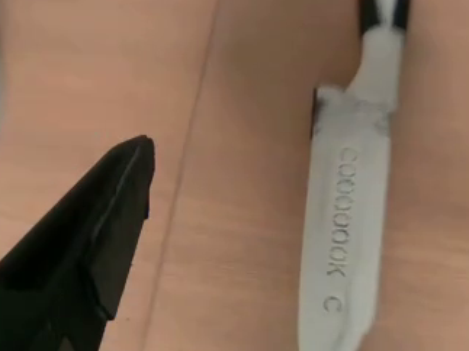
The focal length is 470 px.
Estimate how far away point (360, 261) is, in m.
0.252
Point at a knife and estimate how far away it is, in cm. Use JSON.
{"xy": [350, 240], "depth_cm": 25.4}
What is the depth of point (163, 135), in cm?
28.4
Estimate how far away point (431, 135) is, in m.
0.281
